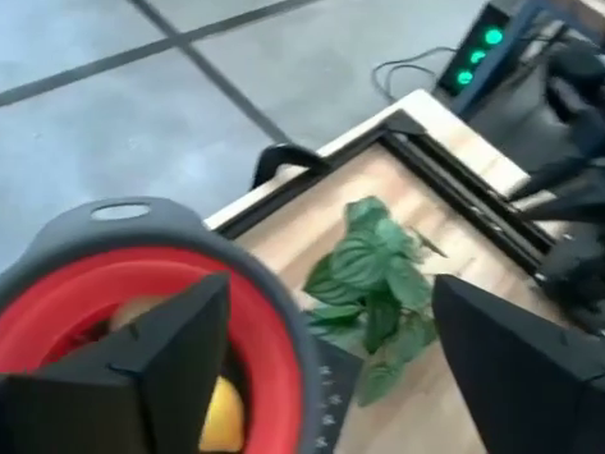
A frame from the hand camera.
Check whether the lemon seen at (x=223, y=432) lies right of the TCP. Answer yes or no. no
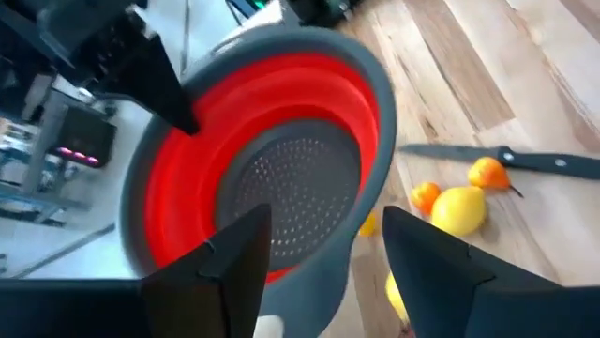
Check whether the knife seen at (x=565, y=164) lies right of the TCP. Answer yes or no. yes
